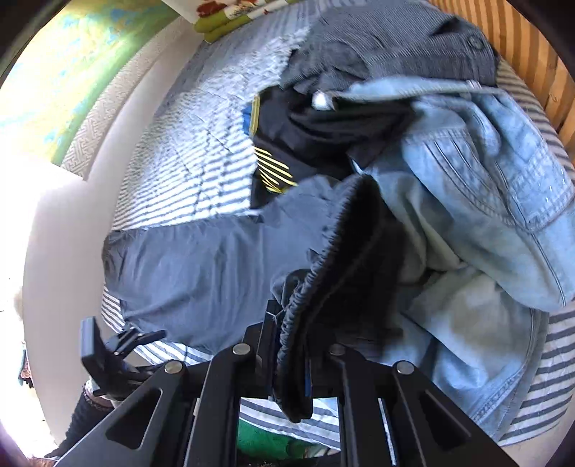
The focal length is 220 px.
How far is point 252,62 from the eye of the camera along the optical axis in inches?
17.89

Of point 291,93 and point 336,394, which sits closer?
point 336,394

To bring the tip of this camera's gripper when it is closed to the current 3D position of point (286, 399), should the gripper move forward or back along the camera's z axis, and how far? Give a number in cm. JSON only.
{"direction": "back", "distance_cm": 5.0}

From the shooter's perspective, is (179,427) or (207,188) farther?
(207,188)

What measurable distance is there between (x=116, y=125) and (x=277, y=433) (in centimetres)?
119.0

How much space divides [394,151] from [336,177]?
6.3 cm

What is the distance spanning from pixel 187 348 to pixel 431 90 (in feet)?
1.575

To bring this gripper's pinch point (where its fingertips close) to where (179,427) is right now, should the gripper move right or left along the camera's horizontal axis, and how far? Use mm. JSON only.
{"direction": "left", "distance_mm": 34}

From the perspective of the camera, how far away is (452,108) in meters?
0.113

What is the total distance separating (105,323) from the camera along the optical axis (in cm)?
63.9

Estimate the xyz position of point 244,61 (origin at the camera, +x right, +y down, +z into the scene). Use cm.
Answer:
(-13.6, -56.9, 48.6)

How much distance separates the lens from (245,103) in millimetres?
406

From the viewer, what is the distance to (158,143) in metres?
0.638

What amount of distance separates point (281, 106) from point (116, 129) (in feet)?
3.070

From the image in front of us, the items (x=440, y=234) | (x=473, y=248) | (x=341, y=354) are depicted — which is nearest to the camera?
(x=341, y=354)

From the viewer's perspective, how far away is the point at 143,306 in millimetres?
413

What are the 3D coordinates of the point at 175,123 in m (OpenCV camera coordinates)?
(-0.385, -0.430, 0.599)

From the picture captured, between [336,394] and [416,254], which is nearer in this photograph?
[336,394]

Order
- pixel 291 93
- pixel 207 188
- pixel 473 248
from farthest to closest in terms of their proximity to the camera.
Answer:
pixel 207 188
pixel 291 93
pixel 473 248

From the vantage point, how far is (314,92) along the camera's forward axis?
239 millimetres

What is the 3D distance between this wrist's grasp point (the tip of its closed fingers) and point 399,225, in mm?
115

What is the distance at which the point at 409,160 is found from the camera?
0.510 ft

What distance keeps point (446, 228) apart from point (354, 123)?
0.114m

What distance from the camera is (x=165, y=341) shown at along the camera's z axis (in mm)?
377

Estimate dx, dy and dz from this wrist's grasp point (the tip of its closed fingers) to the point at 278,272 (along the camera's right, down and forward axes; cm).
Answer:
(-1.4, -1.1, 13.2)

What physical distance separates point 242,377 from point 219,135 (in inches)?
18.94

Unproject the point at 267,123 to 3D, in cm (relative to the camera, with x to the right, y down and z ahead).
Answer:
(-3.1, -17.5, 27.3)
